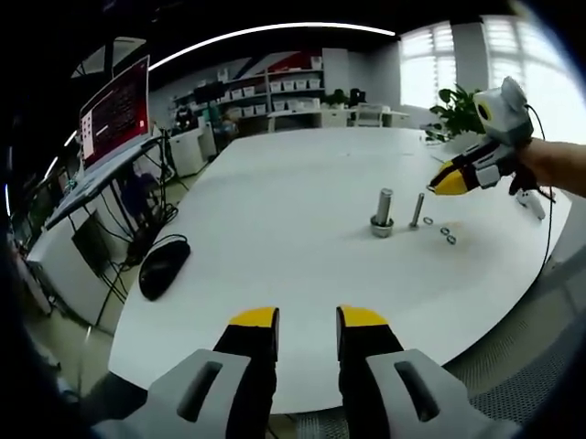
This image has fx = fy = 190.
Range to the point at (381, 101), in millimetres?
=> About 4009 mm
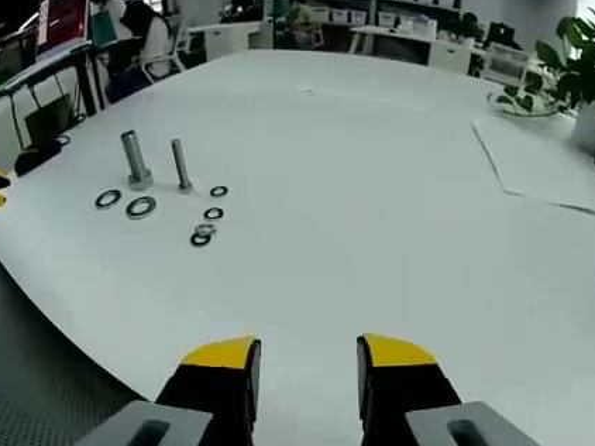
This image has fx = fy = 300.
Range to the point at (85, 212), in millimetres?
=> About 279 mm
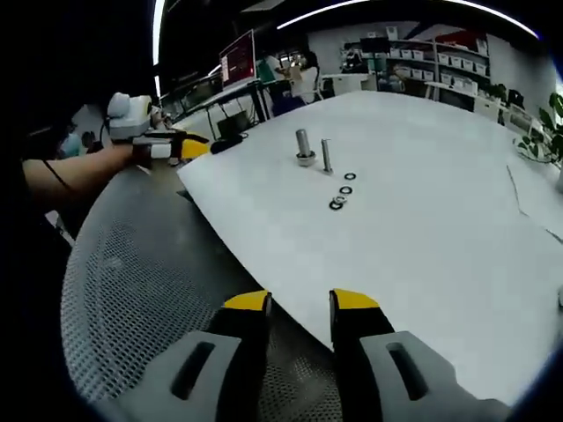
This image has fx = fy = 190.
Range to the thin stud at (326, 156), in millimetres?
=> About 279 mm
